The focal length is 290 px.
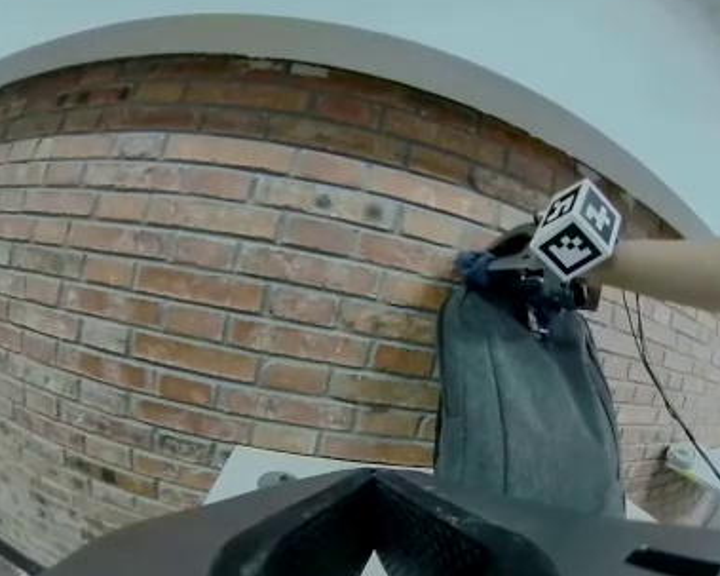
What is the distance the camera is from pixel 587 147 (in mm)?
440

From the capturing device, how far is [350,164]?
478mm

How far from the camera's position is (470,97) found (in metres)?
0.439

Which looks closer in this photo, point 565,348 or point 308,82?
point 565,348

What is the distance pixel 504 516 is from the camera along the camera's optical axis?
60 millimetres

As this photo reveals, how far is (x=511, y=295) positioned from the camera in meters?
0.428

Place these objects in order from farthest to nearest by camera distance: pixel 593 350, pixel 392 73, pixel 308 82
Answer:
1. pixel 308 82
2. pixel 392 73
3. pixel 593 350

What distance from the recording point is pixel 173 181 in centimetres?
44.5

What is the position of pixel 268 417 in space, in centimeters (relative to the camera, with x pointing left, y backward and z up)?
(15.9, -44.8, -21.9)

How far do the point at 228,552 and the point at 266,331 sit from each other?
0.426 metres

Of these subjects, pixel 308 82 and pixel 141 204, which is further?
pixel 308 82

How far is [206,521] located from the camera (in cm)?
5.9

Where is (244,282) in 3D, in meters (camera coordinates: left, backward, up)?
(0.189, -0.453, 0.012)

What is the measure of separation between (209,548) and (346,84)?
0.612 meters

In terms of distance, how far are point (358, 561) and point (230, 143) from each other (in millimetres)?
565

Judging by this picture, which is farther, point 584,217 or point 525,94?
point 525,94

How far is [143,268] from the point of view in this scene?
1.422ft

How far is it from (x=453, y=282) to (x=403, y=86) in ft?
1.239

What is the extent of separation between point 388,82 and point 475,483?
636mm

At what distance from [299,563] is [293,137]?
1.770ft

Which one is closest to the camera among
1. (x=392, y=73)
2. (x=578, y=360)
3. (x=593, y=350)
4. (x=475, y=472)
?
(x=475, y=472)

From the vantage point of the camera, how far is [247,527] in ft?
0.187

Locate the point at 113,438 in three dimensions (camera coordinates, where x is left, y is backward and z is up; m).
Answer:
(0.489, -0.409, -0.274)
